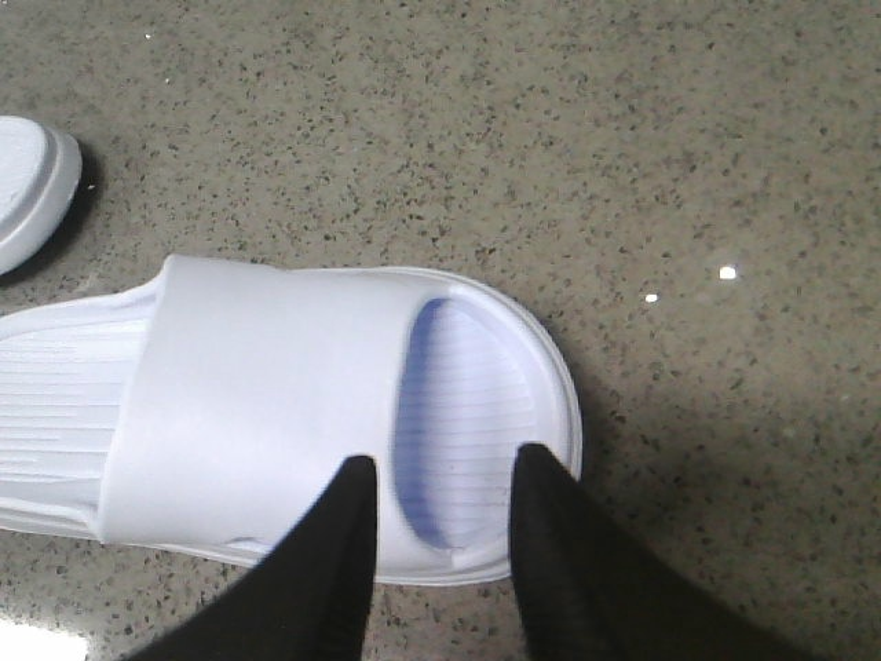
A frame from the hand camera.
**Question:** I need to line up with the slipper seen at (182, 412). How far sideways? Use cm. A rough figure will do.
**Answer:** 7 centimeters to the left.

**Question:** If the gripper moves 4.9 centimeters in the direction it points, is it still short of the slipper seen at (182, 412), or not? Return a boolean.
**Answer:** True

